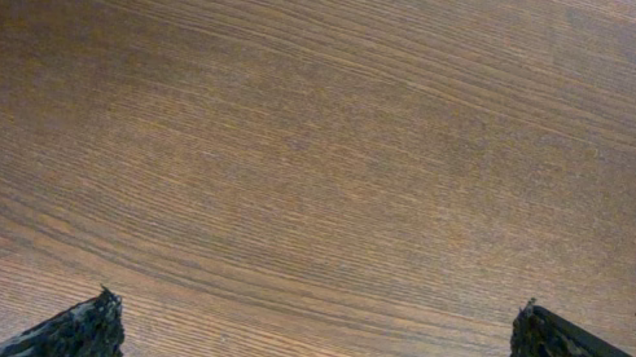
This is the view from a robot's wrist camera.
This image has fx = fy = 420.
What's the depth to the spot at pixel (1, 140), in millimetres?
264
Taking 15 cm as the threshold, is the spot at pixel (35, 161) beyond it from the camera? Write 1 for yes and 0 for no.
1
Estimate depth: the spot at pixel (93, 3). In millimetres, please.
288
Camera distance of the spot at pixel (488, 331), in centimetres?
25.9
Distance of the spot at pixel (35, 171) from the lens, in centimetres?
26.1
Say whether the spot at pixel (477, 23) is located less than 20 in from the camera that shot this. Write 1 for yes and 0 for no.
1
